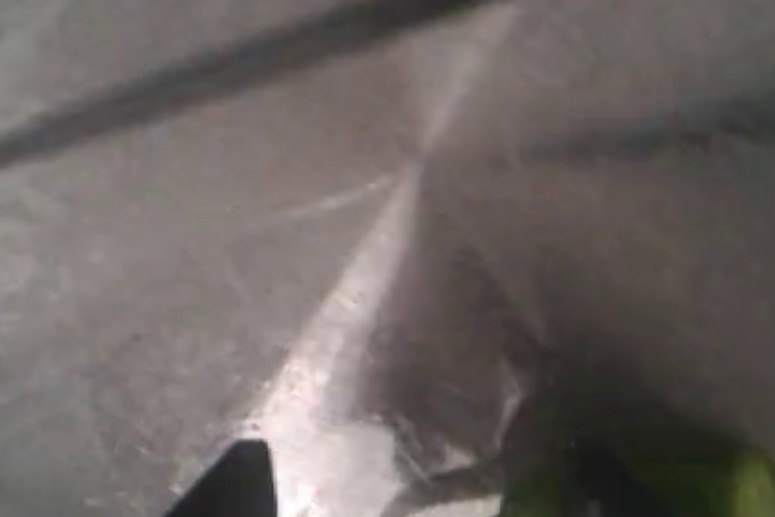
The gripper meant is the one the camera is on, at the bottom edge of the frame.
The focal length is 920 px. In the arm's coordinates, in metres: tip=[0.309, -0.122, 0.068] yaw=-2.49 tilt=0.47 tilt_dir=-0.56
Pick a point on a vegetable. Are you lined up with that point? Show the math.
Vegetable: at (729, 495)
Going straight down, the gripper lands at: (465, 457)
Offset right in the image ≈ 0.044 m
Offset up in the image ≈ -0.003 m
Image right, in the arm's axes = (cos(yaw), sin(yaw)) = (cos(-2.49), sin(-2.49)) = (-0.795, -0.606)
Image up, in the arm's axes = (-sin(yaw), cos(yaw)) = (0.606, -0.795)
Move = offset right × image right + offset up × image up = 0.044 × (-0.795, -0.606) + (-0.003) × (0.606, -0.795) = (-0.037, -0.024) m
Goal = tip + move = (0.309, -0.122) + (-0.037, -0.024) = (0.272, -0.146) m
Length of the move = √((-0.037)² + (-0.024)²) = 0.044 m
Lined up (within 0.02 m)? 0.044 ≥ 0.02, so no
